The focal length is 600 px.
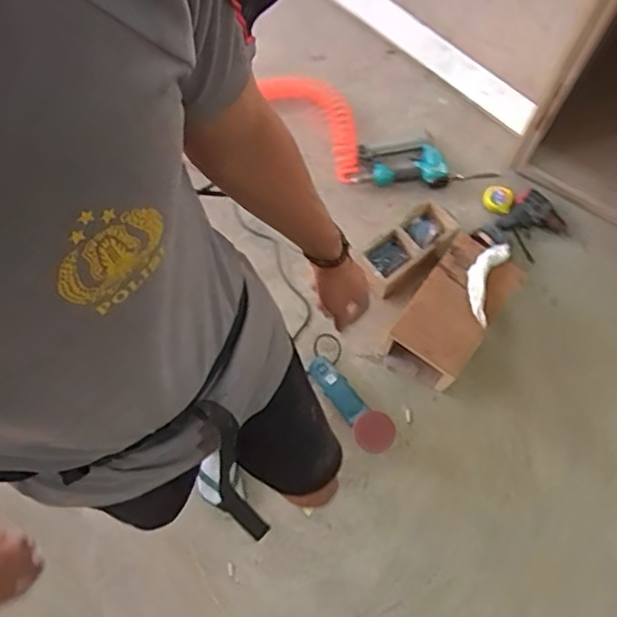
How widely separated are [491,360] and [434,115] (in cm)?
85.0

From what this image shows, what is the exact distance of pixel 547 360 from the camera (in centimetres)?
160.3

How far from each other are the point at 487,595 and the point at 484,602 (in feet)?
0.058

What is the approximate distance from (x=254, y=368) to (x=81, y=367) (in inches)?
11.07

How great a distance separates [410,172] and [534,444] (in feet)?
2.753

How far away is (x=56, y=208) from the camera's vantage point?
0.751ft

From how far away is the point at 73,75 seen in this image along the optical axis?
0.680 ft

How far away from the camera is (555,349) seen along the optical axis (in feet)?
5.295

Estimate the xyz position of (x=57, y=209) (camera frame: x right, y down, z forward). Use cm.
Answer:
(-9.7, -3.8, 22.9)

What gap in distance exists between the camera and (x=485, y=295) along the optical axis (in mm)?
1426

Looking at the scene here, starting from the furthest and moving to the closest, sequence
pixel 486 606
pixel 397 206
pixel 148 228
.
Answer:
pixel 397 206
pixel 486 606
pixel 148 228

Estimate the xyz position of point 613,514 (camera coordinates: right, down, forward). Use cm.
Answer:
(74.8, 50.5, 146.2)

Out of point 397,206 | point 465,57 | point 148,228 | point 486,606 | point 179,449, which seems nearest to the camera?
point 148,228

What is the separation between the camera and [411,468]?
1488 mm

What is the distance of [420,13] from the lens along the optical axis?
209.4cm

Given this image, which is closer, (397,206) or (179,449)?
(179,449)

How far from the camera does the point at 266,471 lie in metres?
0.845

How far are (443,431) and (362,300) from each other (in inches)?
34.30

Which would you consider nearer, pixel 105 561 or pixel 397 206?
pixel 105 561

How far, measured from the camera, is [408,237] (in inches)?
63.88

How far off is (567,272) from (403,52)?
907mm

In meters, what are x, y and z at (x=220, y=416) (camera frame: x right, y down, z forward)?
(-0.079, 0.097, 0.537)
